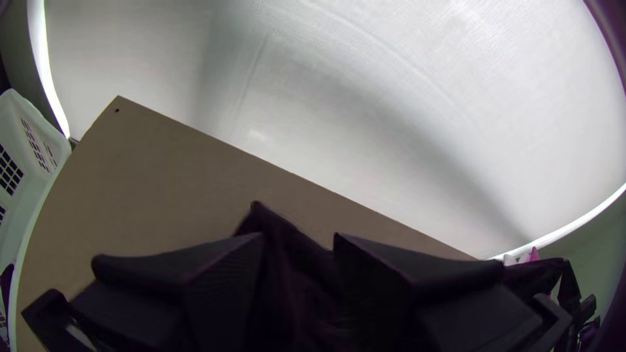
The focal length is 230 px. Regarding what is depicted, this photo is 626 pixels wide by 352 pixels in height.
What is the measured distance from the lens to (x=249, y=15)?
8.56 inches

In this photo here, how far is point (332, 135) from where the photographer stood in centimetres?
37.0

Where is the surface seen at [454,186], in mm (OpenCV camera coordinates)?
(341, 13, 403)

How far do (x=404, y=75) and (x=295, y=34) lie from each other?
5.88 inches

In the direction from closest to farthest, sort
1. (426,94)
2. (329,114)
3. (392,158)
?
(426,94) → (329,114) → (392,158)

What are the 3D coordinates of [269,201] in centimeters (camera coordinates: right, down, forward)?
(-3.6, 2.8, 29.0)

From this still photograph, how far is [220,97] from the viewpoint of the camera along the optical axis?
1.107 feet

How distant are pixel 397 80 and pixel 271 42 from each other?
0.565ft

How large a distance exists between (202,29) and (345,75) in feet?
0.679

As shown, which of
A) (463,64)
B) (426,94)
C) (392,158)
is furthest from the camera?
(392,158)

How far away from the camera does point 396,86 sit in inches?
10.48

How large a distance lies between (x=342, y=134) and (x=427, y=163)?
0.174 m

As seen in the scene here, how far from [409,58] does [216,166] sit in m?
0.284

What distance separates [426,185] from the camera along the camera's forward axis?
0.421 meters

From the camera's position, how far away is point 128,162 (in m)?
0.226

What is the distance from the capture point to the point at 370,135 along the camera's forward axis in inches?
13.83

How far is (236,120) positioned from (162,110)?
15.8 centimetres

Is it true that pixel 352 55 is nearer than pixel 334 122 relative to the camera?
Yes

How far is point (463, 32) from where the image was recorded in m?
0.168

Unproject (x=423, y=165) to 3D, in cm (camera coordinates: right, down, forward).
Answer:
(23.8, -2.8, 37.7)

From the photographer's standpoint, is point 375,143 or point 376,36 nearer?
point 376,36

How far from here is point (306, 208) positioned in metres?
0.308
